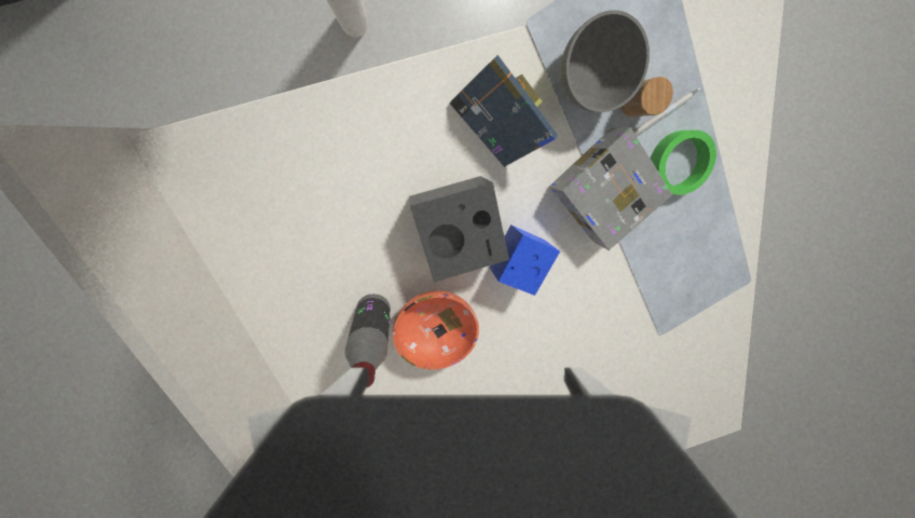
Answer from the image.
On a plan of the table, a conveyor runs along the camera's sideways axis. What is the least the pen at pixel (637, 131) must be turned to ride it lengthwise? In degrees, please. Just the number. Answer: 34
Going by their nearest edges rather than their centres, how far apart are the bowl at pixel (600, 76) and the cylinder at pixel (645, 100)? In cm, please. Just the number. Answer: 1.2
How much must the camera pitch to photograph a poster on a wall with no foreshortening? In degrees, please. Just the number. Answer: 68
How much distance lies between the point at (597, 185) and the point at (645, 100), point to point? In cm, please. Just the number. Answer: 12.4
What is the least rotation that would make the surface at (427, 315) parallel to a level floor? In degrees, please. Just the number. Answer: 0
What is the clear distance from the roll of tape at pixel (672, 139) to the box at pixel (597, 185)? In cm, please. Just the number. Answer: 0.6
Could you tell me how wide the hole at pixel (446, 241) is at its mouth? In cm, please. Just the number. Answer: 4.9
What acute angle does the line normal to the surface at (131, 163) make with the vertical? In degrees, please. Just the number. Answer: 90
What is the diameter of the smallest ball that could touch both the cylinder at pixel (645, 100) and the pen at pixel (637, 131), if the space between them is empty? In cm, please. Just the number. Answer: 1.3
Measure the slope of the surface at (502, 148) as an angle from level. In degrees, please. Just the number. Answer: 53
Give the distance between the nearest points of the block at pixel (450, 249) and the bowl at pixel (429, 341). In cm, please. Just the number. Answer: 3.1
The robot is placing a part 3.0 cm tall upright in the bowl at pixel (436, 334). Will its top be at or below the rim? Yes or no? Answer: Yes
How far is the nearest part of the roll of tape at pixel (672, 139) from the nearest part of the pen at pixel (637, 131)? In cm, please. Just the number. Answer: 3.1
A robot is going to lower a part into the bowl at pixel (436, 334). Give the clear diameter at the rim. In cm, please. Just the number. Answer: 13.0
